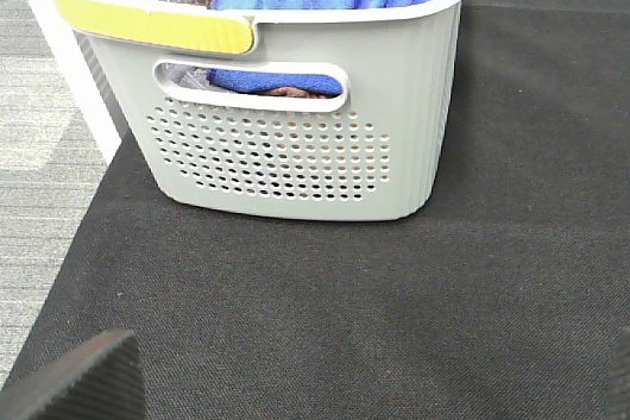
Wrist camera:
- gripper pushed 50 cm where it points... still short of the yellow strip near (156, 20)?
Options: No | Yes
- No
- For alignment with the yellow strip near (156, 20), is a rightward move of the end effector required?
Options: Yes | No
- No
